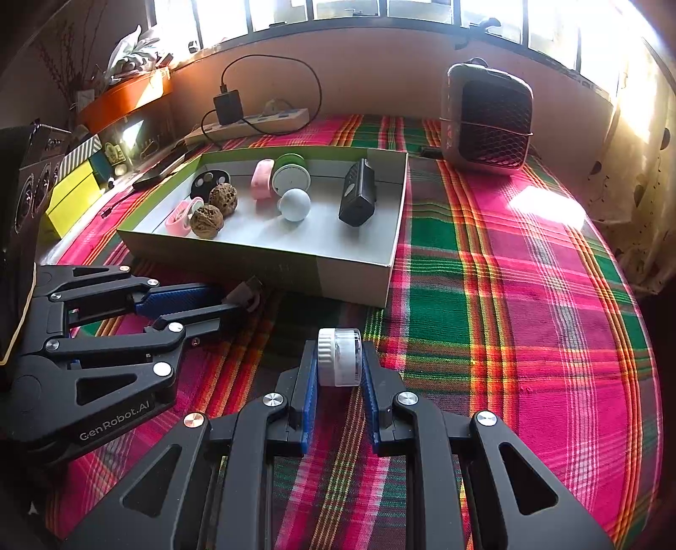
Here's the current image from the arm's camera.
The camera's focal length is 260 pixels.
| the white ribbed lid depth estimate (metres) | 0.104 |
| the green-edged open box depth estimate (metres) | 0.150 |
| the charger depth estimate (metres) | 0.379 |
| the small grey heater depth estimate (metres) | 0.201 |
| breadth of the white ribbed lid (metres) | 0.018 |
